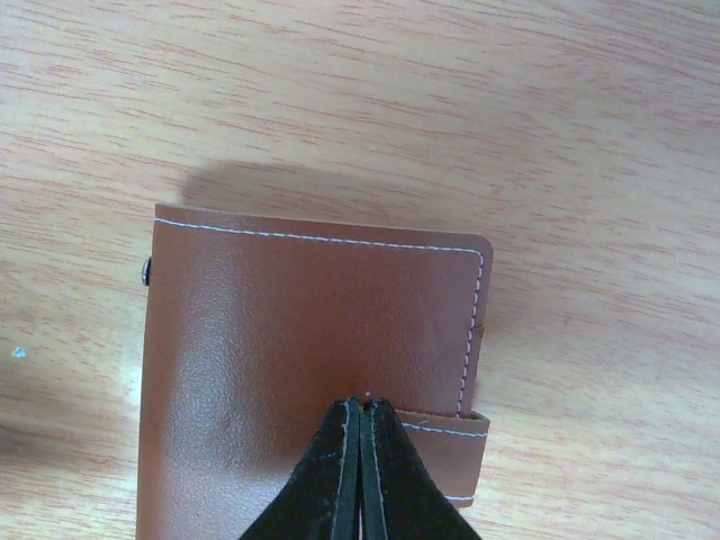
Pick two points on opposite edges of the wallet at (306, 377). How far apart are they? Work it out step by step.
Actual size ≈ 7.6 cm
Endpoints: (143, 372), (474, 384)
Size in pixels = √((474 − 143)² + (384 − 372)²) = 331 px
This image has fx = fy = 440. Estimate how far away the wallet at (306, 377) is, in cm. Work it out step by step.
Depth = focal length × actual size ÷ size in pixels = 440 × 7.6 ÷ 331 = 10.1 cm
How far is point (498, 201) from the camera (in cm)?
10.8
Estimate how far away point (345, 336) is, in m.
0.097
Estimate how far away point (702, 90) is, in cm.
10.4
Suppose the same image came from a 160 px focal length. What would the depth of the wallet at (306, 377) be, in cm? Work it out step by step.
Depth = focal length × actual size ÷ size in pixels = 160 × 7.6 ÷ 331 = 3.7 cm
